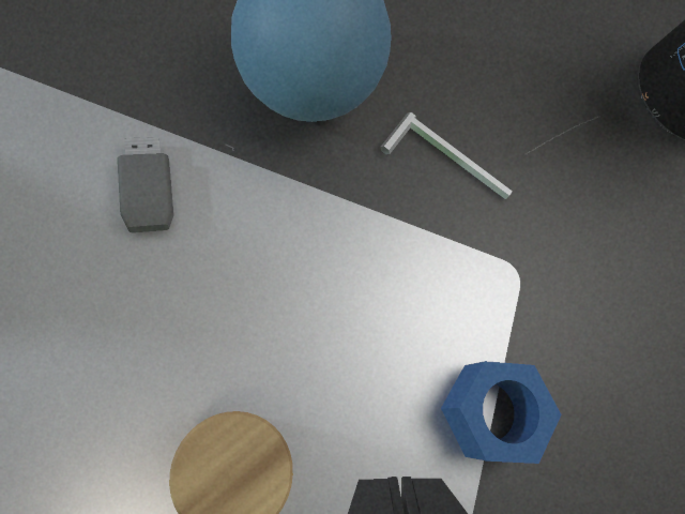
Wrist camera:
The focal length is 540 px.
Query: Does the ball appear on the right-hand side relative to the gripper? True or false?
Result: False.
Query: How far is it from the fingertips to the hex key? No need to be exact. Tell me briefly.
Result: Estimated at 19 centimetres.
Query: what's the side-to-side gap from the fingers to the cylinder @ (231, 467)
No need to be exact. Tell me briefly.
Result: 5 centimetres to the left or so.
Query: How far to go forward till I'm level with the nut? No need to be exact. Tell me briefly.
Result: About 12 centimetres.
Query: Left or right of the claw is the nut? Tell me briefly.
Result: Should be right.
